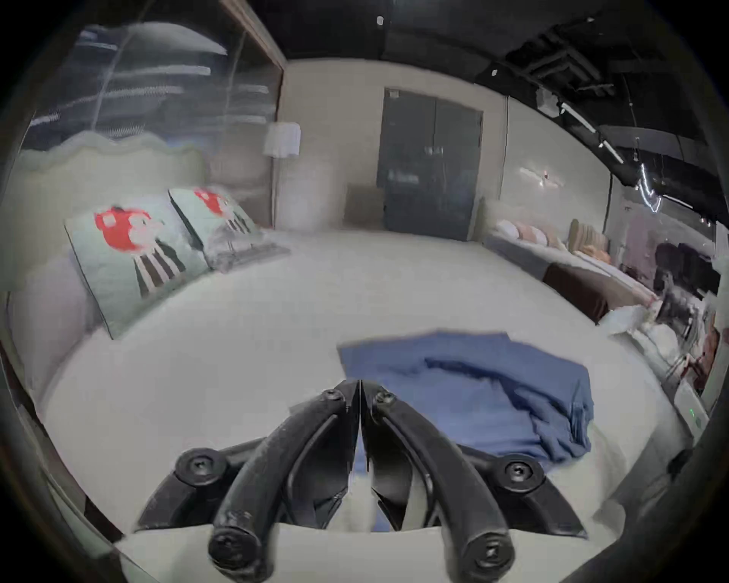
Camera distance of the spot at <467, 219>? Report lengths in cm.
Approx. 282.4 cm.
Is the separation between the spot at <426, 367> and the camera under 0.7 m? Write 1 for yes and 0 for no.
1
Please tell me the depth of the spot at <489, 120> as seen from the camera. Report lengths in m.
Approx. 2.132 m.
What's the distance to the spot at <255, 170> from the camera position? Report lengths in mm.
Approx. 1937 mm.
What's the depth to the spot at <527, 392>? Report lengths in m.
Approx. 0.267 m.
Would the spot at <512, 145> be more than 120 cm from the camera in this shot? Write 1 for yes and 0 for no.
1
